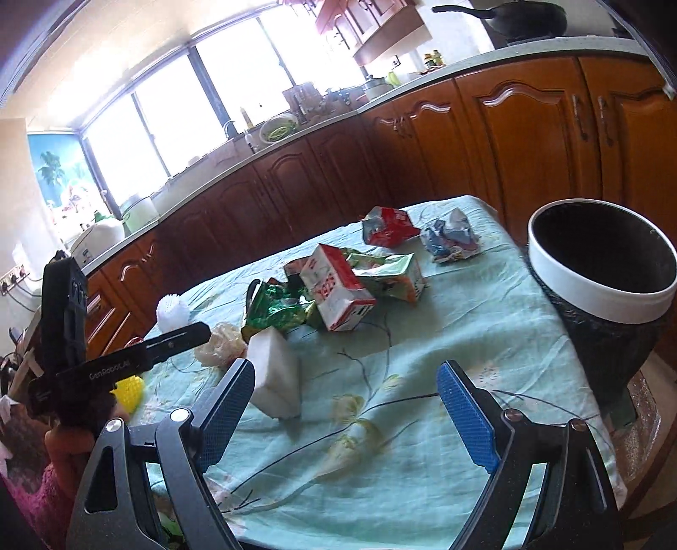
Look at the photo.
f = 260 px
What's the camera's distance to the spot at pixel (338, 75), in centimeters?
approx. 167.7 cm
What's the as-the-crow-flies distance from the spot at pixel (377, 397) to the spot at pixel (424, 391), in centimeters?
approx. 3.5 cm
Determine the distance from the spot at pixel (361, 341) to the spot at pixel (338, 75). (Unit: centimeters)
approx. 237.5 cm
